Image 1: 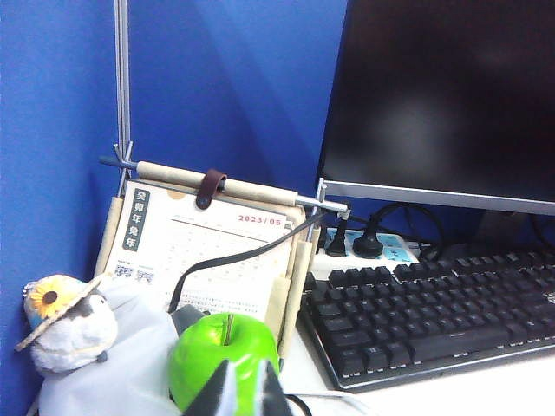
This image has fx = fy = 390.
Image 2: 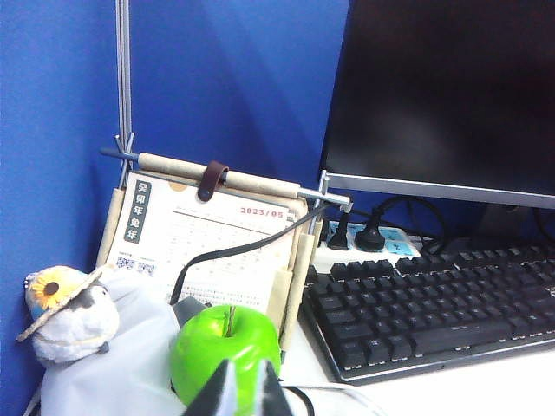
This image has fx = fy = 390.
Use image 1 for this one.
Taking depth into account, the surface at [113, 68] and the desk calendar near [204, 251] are two hundred sixty-two millimetres apart.
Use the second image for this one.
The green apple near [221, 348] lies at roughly two hundred sixty-eight millimetres from the camera.
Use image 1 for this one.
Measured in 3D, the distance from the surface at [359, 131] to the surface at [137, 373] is two hundred eighty-nine millimetres.
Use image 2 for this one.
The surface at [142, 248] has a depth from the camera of three hundred seventy-two millimetres.
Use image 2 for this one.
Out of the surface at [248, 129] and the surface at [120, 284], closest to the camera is the surface at [120, 284].
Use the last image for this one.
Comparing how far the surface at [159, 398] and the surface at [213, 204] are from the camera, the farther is the surface at [213, 204].
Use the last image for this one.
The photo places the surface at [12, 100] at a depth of two hundred forty-nine millimetres.
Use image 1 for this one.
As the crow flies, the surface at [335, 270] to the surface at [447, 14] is two hundred seventy-five millimetres.
